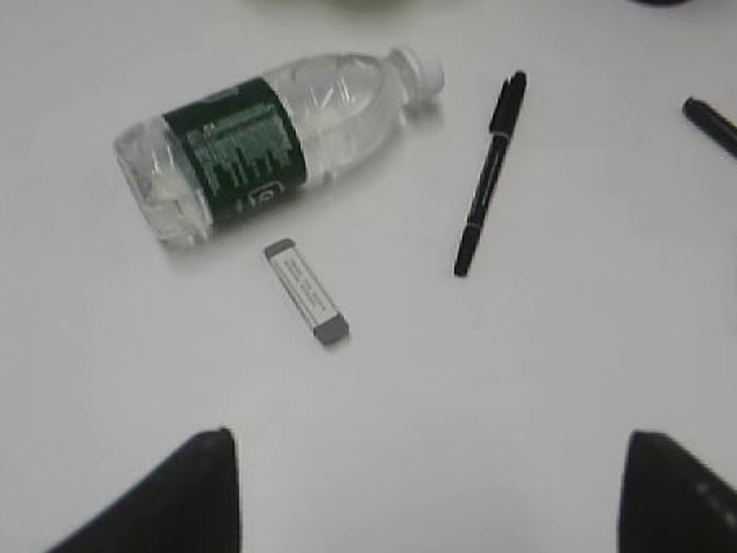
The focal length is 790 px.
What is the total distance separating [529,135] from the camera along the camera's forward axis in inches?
17.98

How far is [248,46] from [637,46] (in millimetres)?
240

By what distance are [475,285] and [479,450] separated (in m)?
0.087

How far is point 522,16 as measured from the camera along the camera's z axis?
499 mm

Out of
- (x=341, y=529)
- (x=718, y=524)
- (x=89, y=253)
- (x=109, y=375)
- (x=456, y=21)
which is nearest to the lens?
(x=718, y=524)

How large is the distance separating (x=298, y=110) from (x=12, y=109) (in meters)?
0.173

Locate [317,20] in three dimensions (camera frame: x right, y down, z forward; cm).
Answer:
(-3.1, -15.7, 49.0)

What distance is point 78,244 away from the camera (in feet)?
1.359

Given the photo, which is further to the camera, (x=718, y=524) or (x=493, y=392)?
(x=493, y=392)

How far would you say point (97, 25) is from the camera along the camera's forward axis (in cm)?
48.2

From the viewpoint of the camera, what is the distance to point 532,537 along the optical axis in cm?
35.3

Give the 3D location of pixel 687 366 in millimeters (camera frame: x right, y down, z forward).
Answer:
(160, 45, 393)

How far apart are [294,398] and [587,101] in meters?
0.249

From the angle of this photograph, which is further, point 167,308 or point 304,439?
point 167,308

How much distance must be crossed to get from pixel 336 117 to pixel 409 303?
101 millimetres

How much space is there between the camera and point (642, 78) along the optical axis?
18.85 inches

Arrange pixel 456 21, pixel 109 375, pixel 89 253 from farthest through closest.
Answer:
1. pixel 456 21
2. pixel 89 253
3. pixel 109 375

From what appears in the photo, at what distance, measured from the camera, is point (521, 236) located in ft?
1.394

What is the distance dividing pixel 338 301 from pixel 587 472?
146 millimetres

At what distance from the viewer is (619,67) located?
0.482 m

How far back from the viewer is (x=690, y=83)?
47.8cm

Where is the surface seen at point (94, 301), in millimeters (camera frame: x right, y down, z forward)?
(-134, 12, 400)

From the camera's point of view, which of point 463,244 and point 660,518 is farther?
point 463,244
